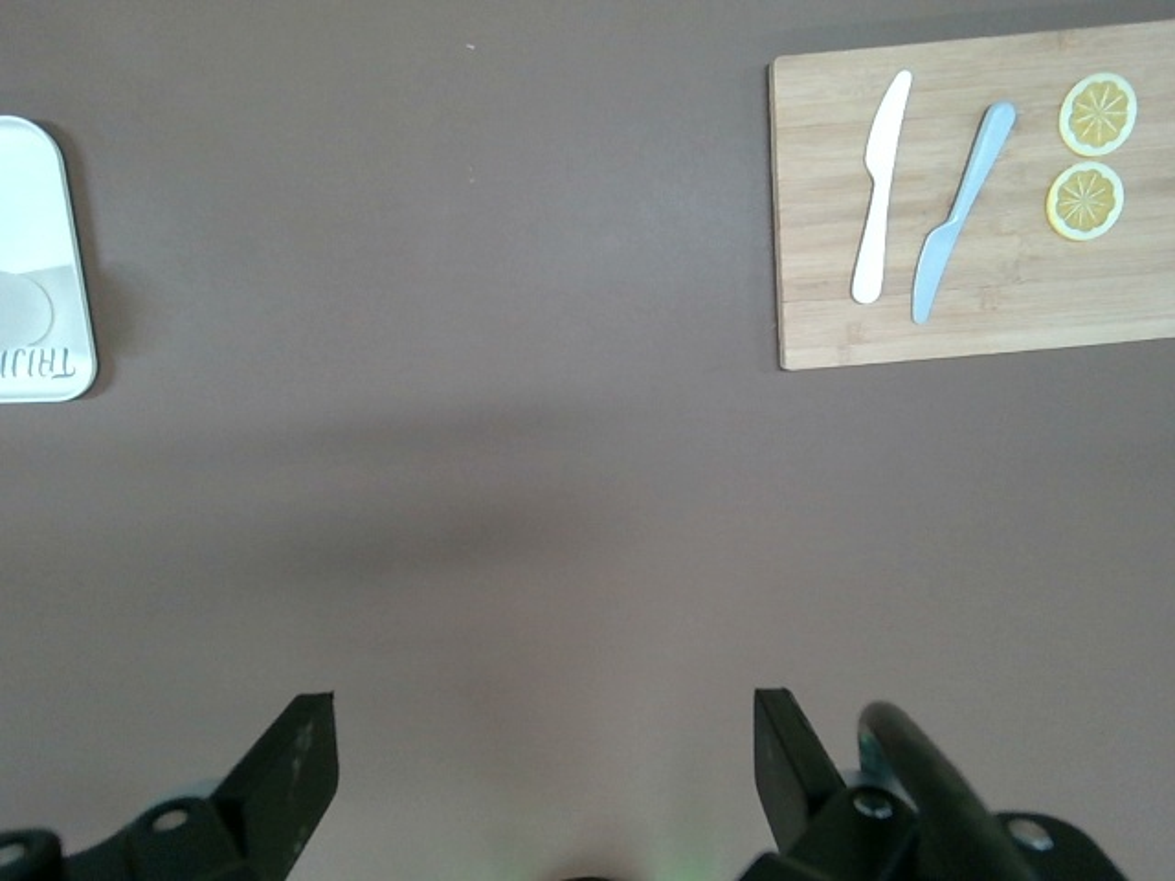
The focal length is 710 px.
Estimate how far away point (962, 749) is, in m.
0.659
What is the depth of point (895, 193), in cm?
55.2
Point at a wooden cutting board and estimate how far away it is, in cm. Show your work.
Location: (1021, 289)
Edge pixels: (965, 42), (991, 351)
Apparent size = √((991 - 965)² + (351 - 42)²) = 310 px
True size ≈ 23.8 cm
Depth = focal length × true size / apparent size = 710 × 23.8 / 310 = 54.5 cm
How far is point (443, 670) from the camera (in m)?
0.642
